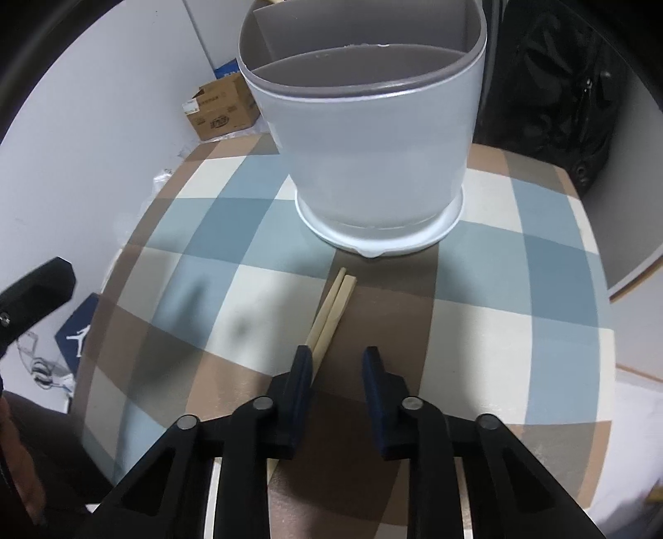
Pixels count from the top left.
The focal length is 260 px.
If I'm looking through this camera, how far away is the surface at column 357, row 292, in cm? Just the number.
14.5
Can you tell how far the surface at column 261, row 380 is from the camera, in cm? Just the number.
12.9
When you look at this photo, can you tell me which of the two, the surface at column 257, row 392 or the surface at column 350, row 166, is positioned farther away from the camera that took it?
surface at column 257, row 392
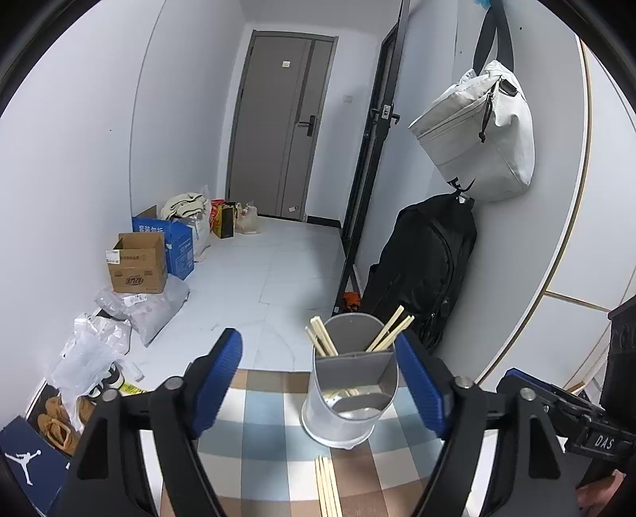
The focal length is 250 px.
If I'm looking through this camera, how far away is the surface at column 361, row 117, in cm? Just the number.
194.4
Can you tell how far the surface at column 436, row 97 is from the camera, in cm? Just the number.
62.2
When you look at this photo, can you tell me which of the two, the surface at column 397, row 413 or the surface at column 160, row 374, is positioned farther away from the camera that took it?
surface at column 160, row 374
